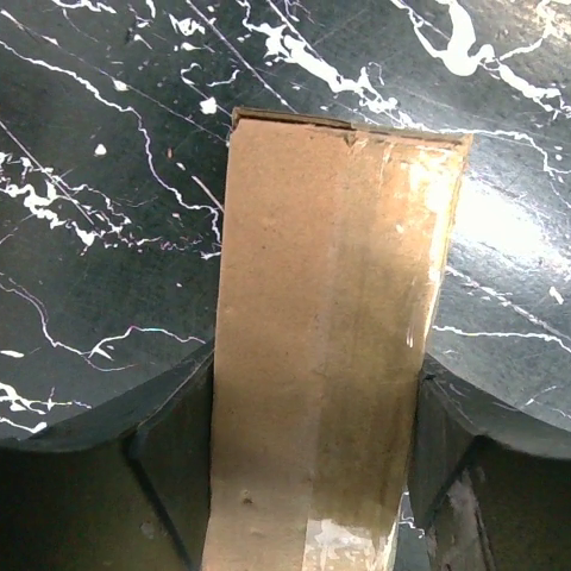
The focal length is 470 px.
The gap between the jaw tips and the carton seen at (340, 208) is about six centimetres.
